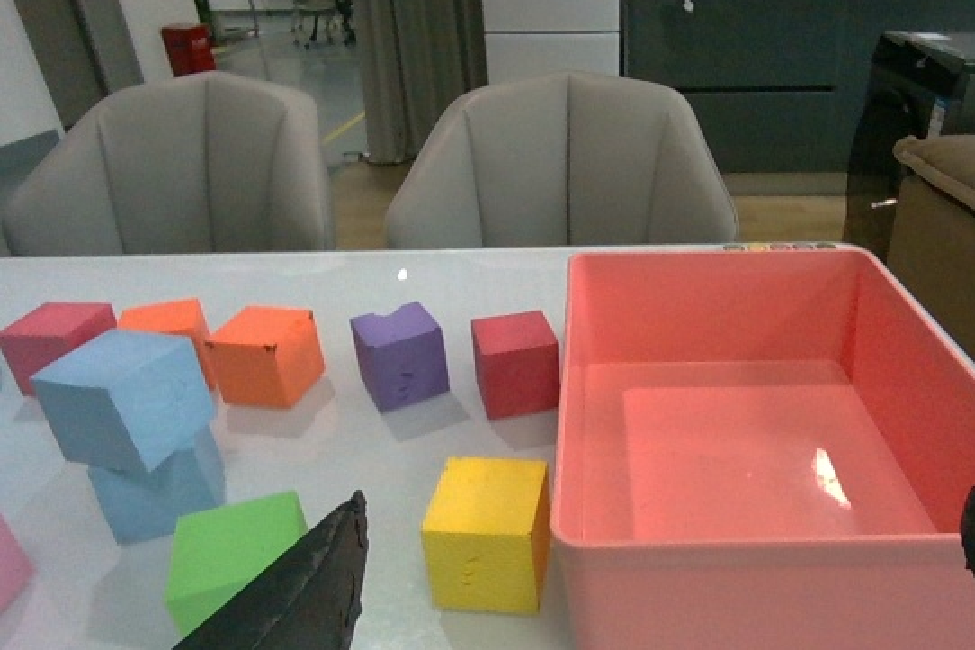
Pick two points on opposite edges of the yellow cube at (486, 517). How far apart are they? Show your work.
Actual size: about 8.6 cm
Edges: (482, 611), (489, 458)
Size in pixels = sqrt((489 - 482)^2 + (611 - 458)^2) = 153 px
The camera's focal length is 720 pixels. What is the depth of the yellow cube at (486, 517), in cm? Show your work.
Distance = focal length * actual size / size in pixels = 720 * 8.6 / 153 = 40.5 cm
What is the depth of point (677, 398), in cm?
58.9
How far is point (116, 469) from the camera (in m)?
0.426
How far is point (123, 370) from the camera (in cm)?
40.1
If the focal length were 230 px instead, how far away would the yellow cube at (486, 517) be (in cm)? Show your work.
Distance = focal length * actual size / size in pixels = 230 * 8.6 / 153 = 12.9 cm
